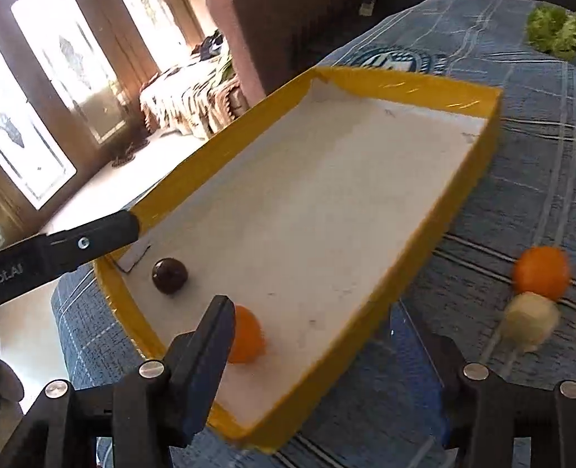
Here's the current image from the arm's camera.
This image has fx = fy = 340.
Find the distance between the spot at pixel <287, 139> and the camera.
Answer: Estimated at 0.338m.
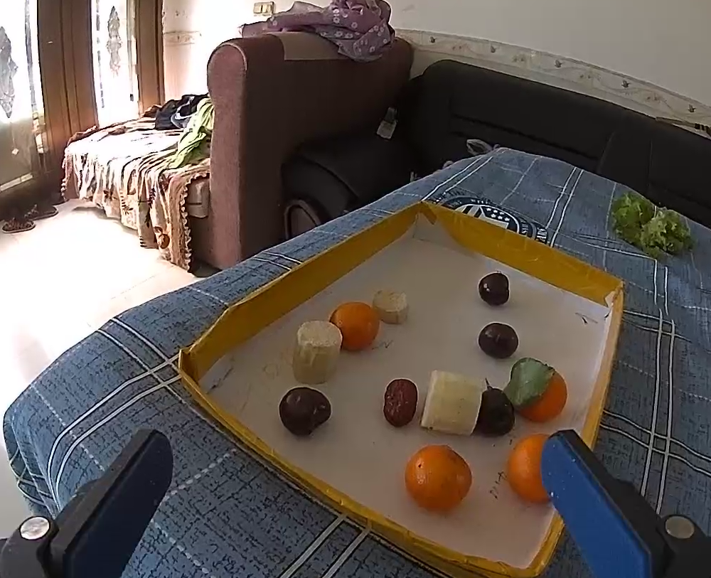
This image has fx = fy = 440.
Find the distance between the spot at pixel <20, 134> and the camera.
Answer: Estimated at 2.076m.
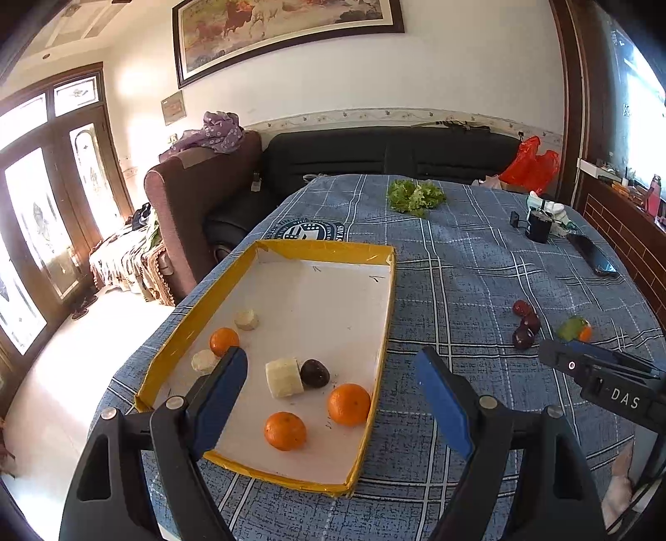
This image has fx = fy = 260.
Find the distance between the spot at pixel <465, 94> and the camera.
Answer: Estimated at 1.177m.
